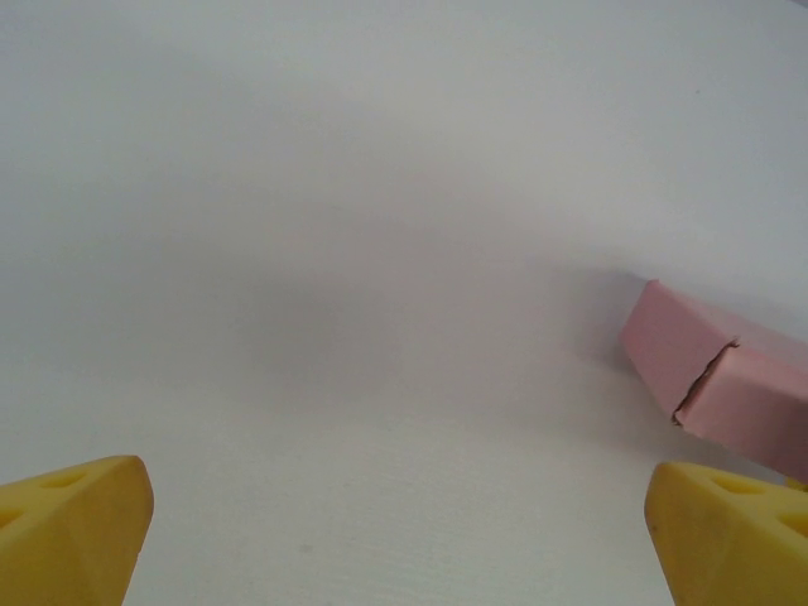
Operator: Straight-line distance, gripper fingertips to the paper box @ x=713, y=373, in centimeters?
Robot: 15.9 centimetres
